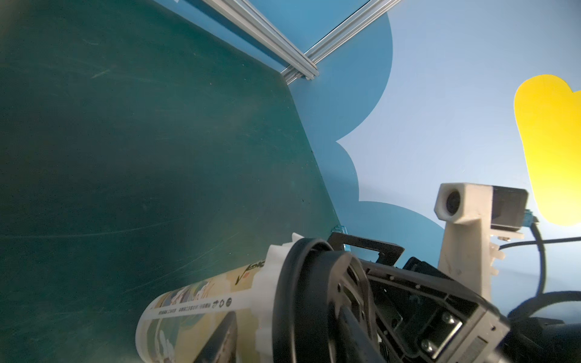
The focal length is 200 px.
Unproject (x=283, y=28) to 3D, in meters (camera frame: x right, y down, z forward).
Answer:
(-0.011, -0.349, 0.464)

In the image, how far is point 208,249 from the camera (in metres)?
0.236

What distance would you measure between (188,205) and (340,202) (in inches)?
20.92

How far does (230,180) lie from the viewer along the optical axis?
29.3 cm

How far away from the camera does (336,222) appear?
600mm

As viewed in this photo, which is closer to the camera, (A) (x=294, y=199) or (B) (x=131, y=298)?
(B) (x=131, y=298)

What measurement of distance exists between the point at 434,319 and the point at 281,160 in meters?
0.344

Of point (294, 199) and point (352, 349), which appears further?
point (294, 199)

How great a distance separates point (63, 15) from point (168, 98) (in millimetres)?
94

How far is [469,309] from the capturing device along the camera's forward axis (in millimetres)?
123

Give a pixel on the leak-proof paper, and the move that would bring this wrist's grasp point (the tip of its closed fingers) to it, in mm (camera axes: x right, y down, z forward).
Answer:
(272,253), offset (-9, -18, 19)

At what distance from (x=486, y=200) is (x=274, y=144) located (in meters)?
0.337

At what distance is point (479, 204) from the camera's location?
14.8 centimetres

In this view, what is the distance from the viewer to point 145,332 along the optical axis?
15.7 cm

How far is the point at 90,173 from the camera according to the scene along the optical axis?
0.548 ft

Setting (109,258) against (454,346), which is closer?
(454,346)

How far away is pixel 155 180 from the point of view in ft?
0.683

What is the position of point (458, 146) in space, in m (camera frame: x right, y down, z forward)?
(0.429, -0.105, 0.511)
